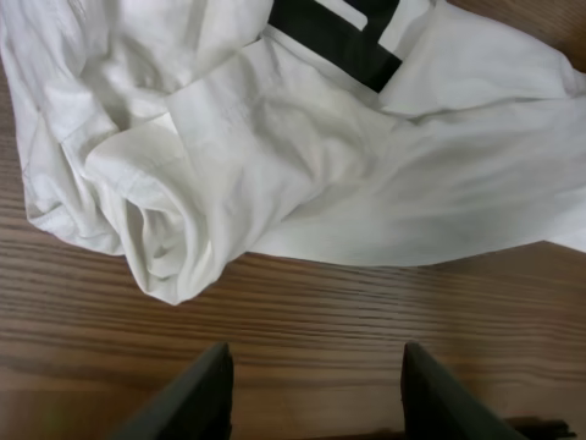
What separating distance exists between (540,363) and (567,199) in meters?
0.247

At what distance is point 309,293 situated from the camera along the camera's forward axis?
11.83 inches

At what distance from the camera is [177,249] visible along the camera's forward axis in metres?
0.211

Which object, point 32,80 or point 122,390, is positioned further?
point 122,390

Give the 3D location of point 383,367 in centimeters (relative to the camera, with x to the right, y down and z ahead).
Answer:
(8.6, 13.8, 36.5)

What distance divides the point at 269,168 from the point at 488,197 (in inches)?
6.71

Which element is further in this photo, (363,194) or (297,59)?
(363,194)

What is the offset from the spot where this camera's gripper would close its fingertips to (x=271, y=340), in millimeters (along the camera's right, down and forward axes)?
(-22, 61, 220)

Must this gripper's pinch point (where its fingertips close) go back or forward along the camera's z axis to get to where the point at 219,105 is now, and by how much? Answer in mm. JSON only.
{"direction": "forward", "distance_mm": 65}

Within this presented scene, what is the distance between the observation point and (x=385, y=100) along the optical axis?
0.218 meters

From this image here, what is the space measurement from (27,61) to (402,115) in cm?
18.1

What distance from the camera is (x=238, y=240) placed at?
200mm

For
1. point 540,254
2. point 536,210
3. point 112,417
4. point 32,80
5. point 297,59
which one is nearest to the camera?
point 32,80

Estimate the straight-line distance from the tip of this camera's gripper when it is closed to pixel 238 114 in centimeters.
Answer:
10.8

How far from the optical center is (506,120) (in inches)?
9.44

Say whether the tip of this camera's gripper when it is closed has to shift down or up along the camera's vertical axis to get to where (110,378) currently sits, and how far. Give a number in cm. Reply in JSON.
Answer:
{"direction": "down", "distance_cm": 8.1}

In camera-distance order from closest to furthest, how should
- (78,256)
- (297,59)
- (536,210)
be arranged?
(297,59) < (78,256) < (536,210)

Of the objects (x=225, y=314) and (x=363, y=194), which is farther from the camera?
(x=225, y=314)

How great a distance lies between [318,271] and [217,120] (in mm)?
159

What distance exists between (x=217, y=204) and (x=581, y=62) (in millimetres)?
265

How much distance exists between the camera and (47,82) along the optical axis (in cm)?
16.0

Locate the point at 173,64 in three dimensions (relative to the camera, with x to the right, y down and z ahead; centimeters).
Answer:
(-5.3, -6.9, 18.0)

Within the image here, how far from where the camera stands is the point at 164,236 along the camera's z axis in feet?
0.719

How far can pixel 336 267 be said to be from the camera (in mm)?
294

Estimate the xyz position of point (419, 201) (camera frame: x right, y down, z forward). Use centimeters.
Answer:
(8.4, -1.3, 25.9)

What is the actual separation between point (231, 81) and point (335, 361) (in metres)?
0.264

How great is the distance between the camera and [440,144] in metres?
0.239
